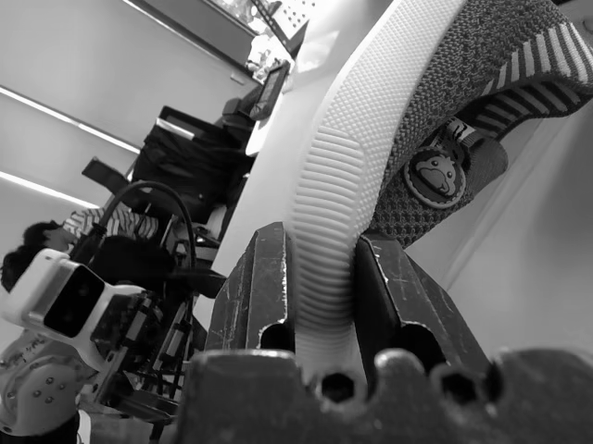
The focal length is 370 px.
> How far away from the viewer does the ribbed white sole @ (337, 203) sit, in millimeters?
Roughly 84 millimeters
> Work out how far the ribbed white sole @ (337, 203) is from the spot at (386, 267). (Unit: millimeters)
Roughly 19 millimeters
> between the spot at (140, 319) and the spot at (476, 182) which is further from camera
The spot at (140, 319)
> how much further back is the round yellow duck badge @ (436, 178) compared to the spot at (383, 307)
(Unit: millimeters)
Roughly 57 millimeters
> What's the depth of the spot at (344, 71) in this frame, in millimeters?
Roughly 97 millimeters
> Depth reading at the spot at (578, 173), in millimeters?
Roughly 183 millimeters
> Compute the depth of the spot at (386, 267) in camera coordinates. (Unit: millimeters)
Roughly 74 millimeters
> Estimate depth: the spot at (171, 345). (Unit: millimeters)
Roughly 241 millimeters
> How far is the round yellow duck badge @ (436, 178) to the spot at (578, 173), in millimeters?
Roughly 112 millimeters
